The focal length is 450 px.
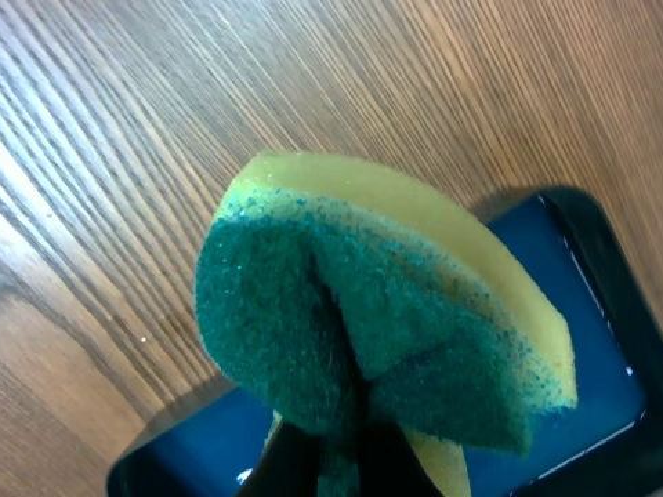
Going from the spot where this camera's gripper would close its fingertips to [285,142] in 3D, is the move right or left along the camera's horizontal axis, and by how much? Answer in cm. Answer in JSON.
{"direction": "left", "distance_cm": 2.3}

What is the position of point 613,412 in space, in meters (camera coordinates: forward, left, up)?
(0.260, -0.168, -0.097)

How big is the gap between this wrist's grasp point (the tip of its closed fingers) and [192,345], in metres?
0.168

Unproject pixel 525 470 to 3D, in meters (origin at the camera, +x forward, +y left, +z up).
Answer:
(0.269, -0.119, -0.136)

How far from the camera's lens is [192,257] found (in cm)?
22.9

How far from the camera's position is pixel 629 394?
0.843ft

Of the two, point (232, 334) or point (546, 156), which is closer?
point (232, 334)

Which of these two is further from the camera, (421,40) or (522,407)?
(421,40)

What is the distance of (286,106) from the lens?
0.211m

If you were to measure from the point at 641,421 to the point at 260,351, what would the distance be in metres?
0.284

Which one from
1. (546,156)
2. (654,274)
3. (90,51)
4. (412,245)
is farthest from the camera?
(654,274)

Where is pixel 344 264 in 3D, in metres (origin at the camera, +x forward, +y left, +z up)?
(0.068, -0.002, -0.002)

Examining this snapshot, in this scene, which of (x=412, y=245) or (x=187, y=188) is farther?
(x=187, y=188)

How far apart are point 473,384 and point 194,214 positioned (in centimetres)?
18.0

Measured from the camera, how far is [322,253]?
6.8 cm

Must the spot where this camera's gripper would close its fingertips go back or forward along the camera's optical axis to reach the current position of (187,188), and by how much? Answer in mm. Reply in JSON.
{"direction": "forward", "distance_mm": 124}

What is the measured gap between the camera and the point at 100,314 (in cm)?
23.6

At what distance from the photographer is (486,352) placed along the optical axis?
70 millimetres

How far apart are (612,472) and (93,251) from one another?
309 millimetres

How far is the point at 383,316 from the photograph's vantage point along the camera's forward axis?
0.070 m

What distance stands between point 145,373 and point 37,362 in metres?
0.057

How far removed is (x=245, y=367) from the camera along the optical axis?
0.074 meters

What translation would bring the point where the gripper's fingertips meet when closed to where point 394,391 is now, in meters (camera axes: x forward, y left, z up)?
(-0.020, -0.009, 0.010)

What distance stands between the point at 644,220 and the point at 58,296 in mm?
311

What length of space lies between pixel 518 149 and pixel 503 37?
5.3cm

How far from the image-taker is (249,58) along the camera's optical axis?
0.204m

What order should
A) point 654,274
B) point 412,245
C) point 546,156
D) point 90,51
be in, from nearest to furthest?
point 412,245, point 90,51, point 546,156, point 654,274
